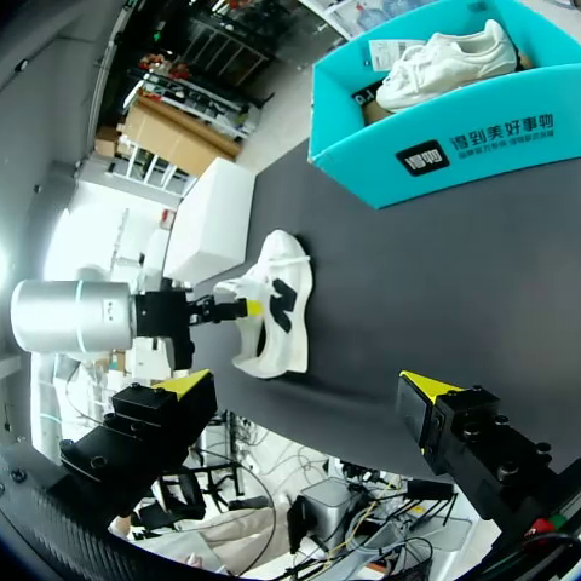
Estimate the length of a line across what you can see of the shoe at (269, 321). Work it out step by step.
True size ≈ 21.4 cm
Opposite edges: (259, 257), (278, 374)
Size in the image = √((278 - 259)² + (374 - 257)²) = 119 px
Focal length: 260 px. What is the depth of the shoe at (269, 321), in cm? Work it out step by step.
Depth = focal length × true size / size in the image = 260 × 21.4 / 119 = 46.8 cm
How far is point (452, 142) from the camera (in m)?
0.224
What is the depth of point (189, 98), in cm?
239.7
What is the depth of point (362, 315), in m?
0.385
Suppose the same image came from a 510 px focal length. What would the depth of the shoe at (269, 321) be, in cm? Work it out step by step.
Depth = focal length × true size / size in the image = 510 × 21.4 / 119 = 91.7 cm
